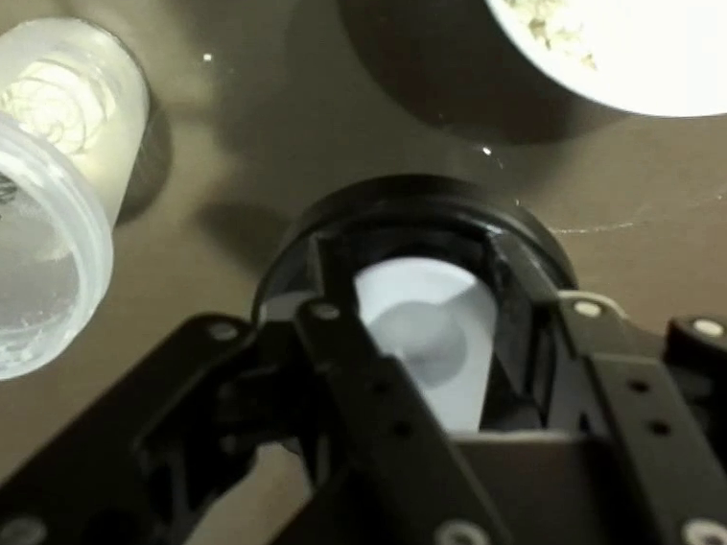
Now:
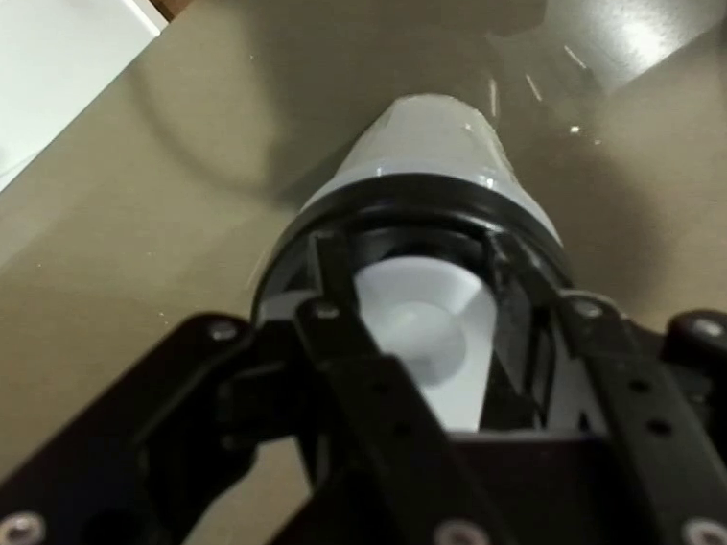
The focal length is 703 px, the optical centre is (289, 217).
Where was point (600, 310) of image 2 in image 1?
on the gripper
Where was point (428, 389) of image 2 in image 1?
moved
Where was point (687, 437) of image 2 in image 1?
on the gripper
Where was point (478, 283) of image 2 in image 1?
moved
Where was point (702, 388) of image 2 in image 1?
on the gripper
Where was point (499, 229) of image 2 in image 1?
on the gripper
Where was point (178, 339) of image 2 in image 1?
on the gripper
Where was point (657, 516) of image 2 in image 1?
on the gripper
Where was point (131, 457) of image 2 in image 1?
on the gripper
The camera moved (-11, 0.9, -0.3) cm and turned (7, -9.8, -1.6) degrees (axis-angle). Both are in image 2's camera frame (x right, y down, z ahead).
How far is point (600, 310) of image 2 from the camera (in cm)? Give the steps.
In image 1: it moves with the camera, so can't triangulate
Estimated depth ≈ 12.7 cm
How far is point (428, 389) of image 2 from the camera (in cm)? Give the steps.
In image 1: it moved, so can't triangulate
Estimated depth ≈ 17.3 cm
